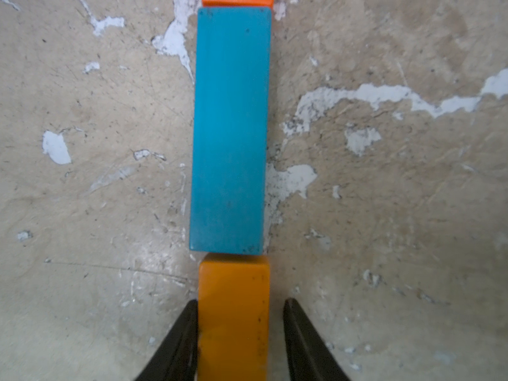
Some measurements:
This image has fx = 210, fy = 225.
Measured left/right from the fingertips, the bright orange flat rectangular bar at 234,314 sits 0.1 inches to the left.
